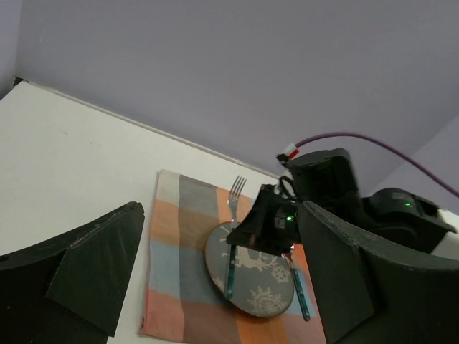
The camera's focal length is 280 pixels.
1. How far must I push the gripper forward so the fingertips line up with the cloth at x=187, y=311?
0.030 m
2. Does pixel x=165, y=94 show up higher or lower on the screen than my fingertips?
higher
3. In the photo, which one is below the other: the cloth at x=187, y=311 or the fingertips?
the cloth at x=187, y=311
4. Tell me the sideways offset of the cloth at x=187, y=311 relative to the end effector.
0.064 m to the left
